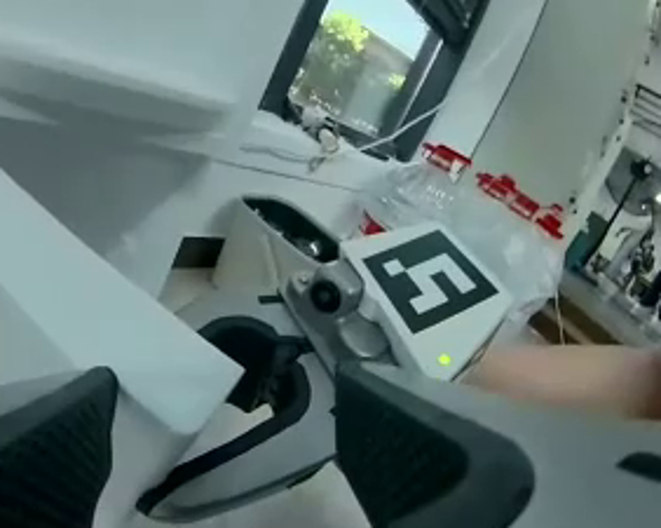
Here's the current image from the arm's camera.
Q1. Could you estimate how far the spot at pixel (467, 160) is from the camera in cm?
A1. Its depth is about 93 centimetres.

Q2. Quick one: depth of the spot at pixel (275, 22) in cm?
A2. Depth: 27 centimetres.

Q3. Using depth, how far is the spot at pixel (298, 139) from the spot at pixel (467, 160) in cm?
A3. About 46 centimetres apart.

Q4. Depth estimate for the spot at pixel (479, 310), please. In cm, please.
A4. I'd estimate 18 centimetres.

Q5. What's the straight distance from the spot at pixel (294, 301) over to the spot at pixel (479, 310) in cm?
A5. About 10 centimetres apart.

Q6. The spot at pixel (298, 139) — depth in cm?
A6. 80 centimetres, roughly.

